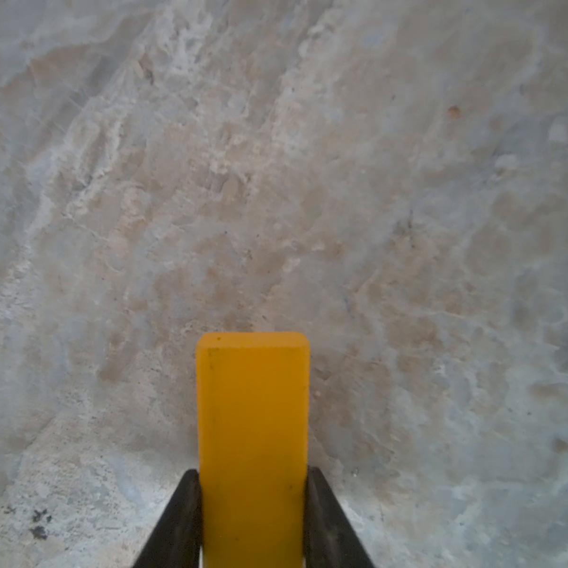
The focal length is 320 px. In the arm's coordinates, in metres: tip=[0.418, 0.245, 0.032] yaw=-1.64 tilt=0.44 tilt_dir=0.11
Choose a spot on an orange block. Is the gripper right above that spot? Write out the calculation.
Orange block: at (252, 403)
Spot straight below the gripper: (249, 483)
Gap right in the image ≈ 0.002 m
Gap up in the image ≈ 0.027 m
Image right, in the arm's axes = (cos(yaw), sin(yaw)) = (cos(-1.64), sin(-1.64)) = (-0.069, -0.998)
Image up, in the arm's axes = (-sin(yaw), cos(yaw)) = (0.998, -0.069)
Move = gap right · image right + gap up · image up = 0.002 · (-0.069, -0.998) + 0.027 · (0.998, -0.069) = (0.027, -0.004) m
Target = tip + move = (0.418, 0.245) + (0.027, -0.004) = (0.445, 0.241) m
Distance to move = √(0.027² + (-0.004)²) = 0.027 m
Lined up (within 0.02 m)? 0.027 ≥ 0.02, so no
